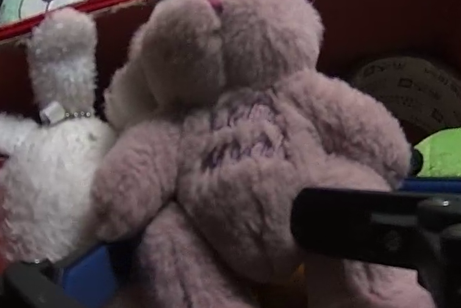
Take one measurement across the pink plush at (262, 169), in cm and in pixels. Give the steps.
Physical size ≈ 9.9 cm
Opposite edges: (93, 194), (409, 148)
Apparent size = √((409 - 93)² + (194 - 148)²) = 319 px
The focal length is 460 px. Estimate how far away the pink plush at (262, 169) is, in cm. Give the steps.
Distance from the camera = focal length × physical size / apparent size = 460 × 9.9 / 319 = 14.3 cm
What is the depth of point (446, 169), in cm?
15.5
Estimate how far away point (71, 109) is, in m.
0.158
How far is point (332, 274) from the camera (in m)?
0.117
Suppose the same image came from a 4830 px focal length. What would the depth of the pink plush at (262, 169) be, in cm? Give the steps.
Distance from the camera = focal length × physical size / apparent size = 4830 × 9.9 / 319 = 149.9 cm
